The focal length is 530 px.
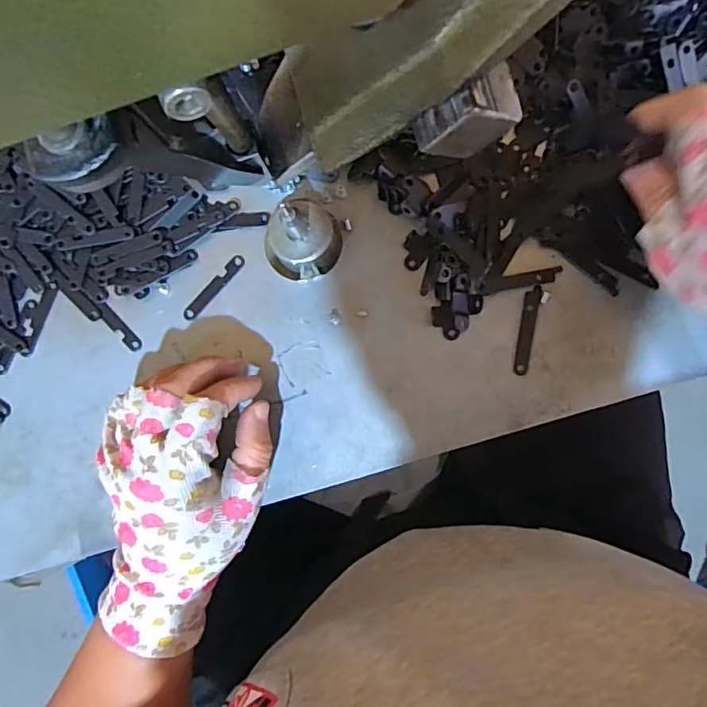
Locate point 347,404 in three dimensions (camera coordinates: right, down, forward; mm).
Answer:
(-4, 31, 328)

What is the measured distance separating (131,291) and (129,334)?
0.089 feet

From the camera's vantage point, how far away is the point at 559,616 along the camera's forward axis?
26.0 centimetres

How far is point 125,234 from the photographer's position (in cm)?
34.0

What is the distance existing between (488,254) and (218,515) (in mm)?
214

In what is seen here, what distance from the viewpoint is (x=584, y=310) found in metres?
0.318

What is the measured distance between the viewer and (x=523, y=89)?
321 mm

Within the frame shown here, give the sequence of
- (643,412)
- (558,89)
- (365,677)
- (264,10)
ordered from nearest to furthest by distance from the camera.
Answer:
(264,10)
(365,677)
(558,89)
(643,412)

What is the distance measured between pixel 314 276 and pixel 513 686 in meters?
0.240

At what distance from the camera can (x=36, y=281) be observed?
34.7 cm

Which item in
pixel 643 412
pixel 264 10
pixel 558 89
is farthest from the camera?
pixel 643 412

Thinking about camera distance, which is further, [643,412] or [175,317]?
[643,412]

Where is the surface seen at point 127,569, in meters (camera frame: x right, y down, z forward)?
(-0.122, 0.116, 0.287)

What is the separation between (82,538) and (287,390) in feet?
0.530

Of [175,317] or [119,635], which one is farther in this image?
[175,317]

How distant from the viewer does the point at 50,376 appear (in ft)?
1.138

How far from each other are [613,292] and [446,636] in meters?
0.213

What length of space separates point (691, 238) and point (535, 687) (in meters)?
0.215

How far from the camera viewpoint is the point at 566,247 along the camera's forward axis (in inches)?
12.67

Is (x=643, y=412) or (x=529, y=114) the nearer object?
(x=529, y=114)

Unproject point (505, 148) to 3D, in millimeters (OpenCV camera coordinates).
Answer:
(93, -125, 327)

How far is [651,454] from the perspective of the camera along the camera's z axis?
0.469 m

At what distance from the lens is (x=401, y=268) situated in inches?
12.99
